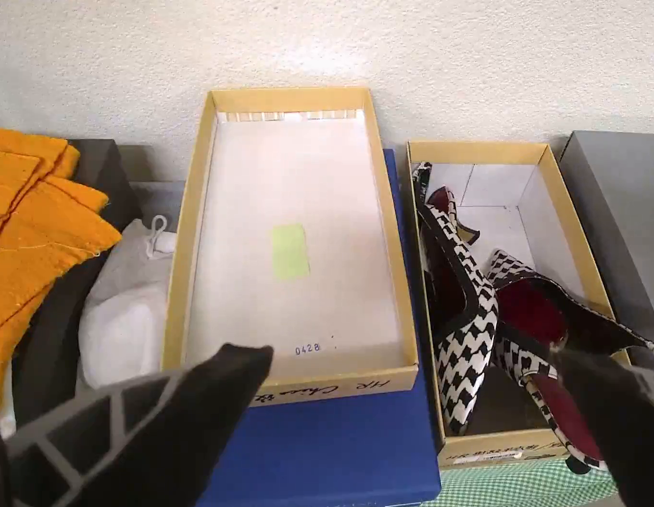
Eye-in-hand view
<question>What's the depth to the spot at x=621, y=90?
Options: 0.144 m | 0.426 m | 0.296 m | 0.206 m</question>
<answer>0.426 m</answer>
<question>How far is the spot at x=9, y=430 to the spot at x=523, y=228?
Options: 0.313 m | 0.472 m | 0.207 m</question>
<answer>0.472 m</answer>
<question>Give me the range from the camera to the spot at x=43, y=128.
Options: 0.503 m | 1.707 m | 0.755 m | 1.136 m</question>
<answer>0.503 m</answer>
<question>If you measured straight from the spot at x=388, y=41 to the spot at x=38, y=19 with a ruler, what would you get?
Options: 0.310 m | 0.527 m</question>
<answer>0.310 m</answer>
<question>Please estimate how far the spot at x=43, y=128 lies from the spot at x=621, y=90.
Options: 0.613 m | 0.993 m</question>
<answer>0.613 m</answer>
